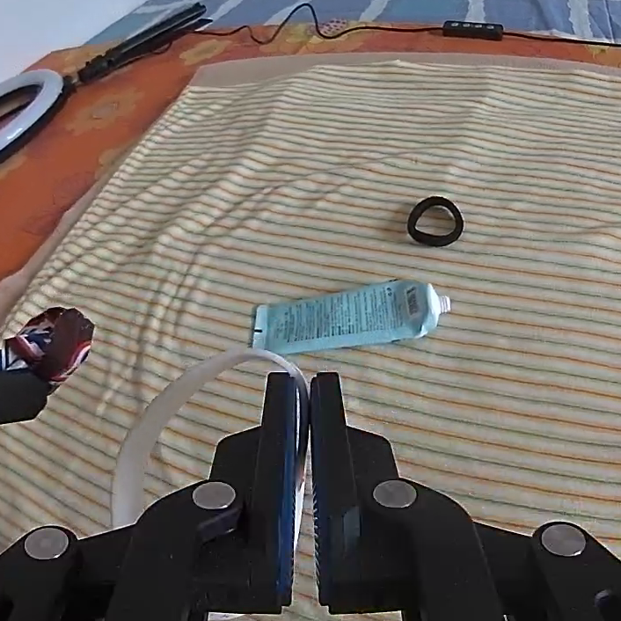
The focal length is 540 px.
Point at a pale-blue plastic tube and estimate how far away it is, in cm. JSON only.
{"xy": [398, 309], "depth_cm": 28.2}
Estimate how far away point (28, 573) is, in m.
0.059
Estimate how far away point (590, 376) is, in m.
0.236
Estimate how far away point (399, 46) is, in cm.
56.0
